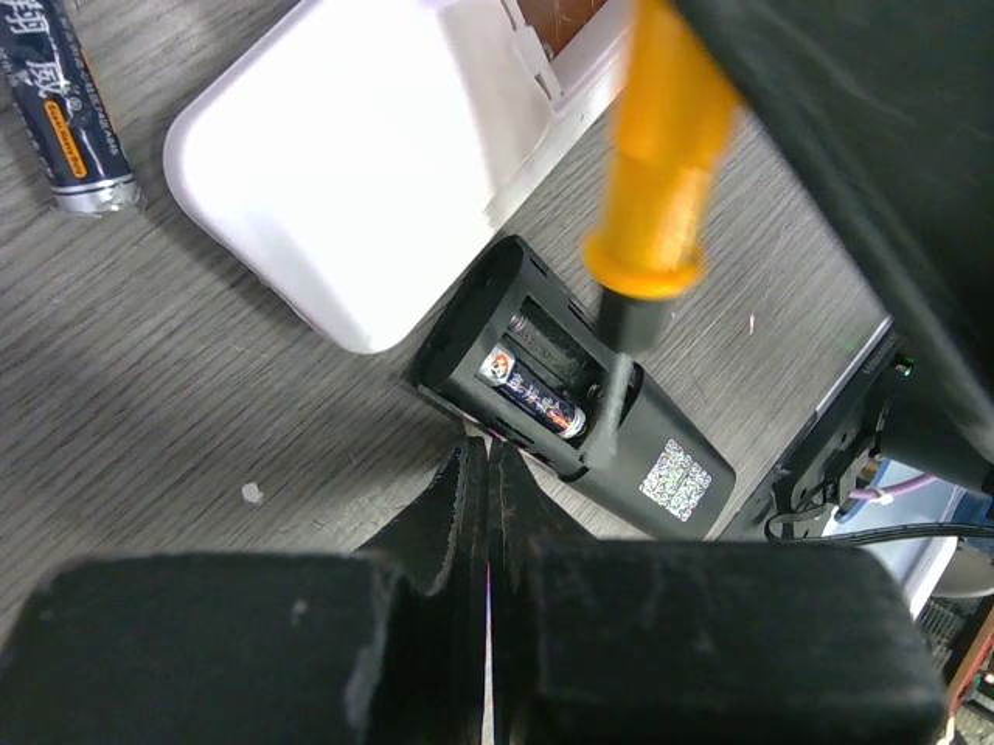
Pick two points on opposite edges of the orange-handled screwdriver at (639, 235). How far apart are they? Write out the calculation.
Physical size ≈ 1.5 cm
Edges: (599, 227), (701, 248)
Apparent size = √((701 − 599)² + (248 − 227)²) = 104 px
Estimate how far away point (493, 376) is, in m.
0.134
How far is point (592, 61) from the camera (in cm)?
11.3
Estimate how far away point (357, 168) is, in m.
0.092
